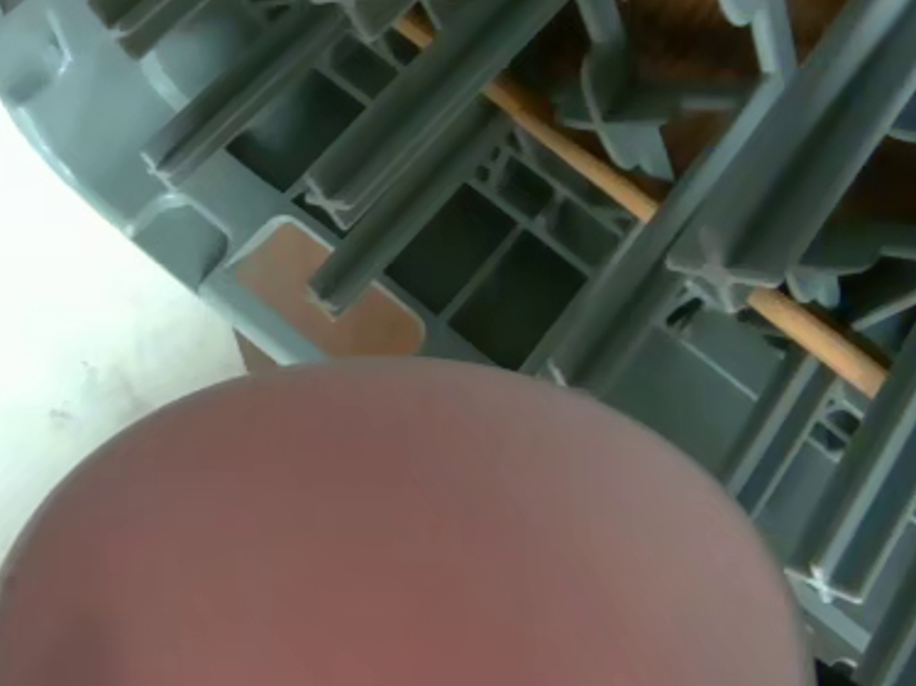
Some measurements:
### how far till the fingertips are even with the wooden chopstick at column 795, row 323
100 mm

